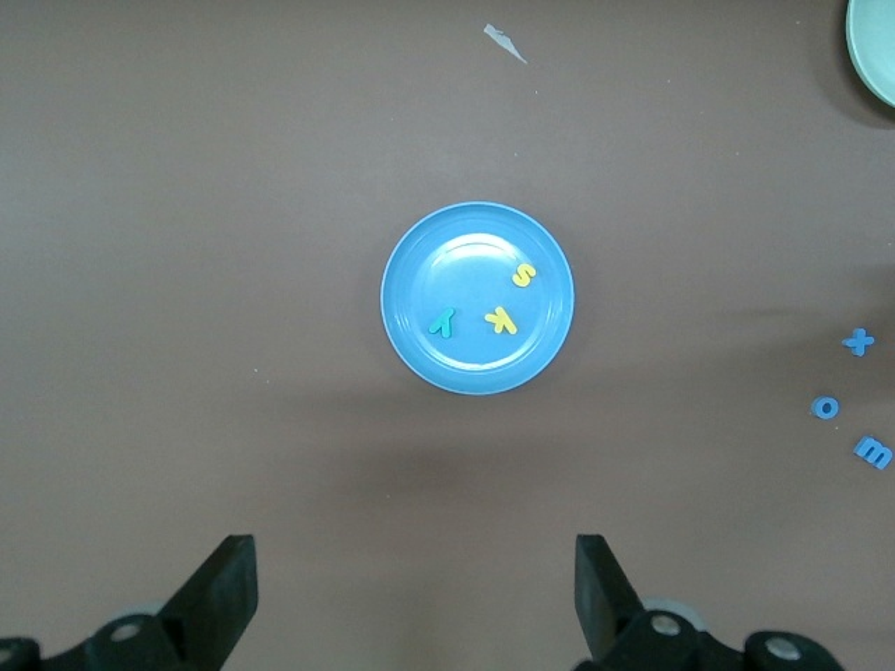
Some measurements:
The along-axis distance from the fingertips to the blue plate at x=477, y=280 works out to 0.414 metres.
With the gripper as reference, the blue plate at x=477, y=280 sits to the right.
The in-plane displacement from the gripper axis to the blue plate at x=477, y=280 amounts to 0.036 metres right and 0.091 metres up.
